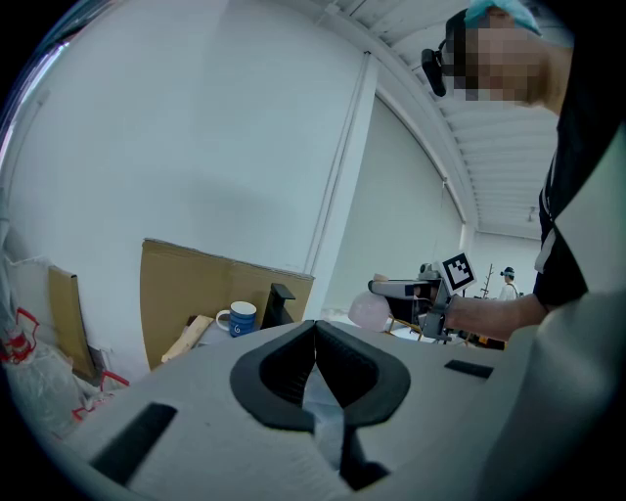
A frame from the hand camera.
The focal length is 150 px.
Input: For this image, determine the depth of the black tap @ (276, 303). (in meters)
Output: Roughly 0.408 m.
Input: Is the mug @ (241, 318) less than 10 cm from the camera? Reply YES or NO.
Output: NO.
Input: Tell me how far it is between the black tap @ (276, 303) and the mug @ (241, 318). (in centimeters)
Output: I'd say 10.6 cm.
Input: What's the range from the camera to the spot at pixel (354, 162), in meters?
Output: It's roughly 0.616 m from the lens.
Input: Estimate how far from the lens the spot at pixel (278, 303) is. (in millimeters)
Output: Estimated at 411 mm.
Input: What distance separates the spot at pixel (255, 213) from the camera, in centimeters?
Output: It's 47.9 cm away.
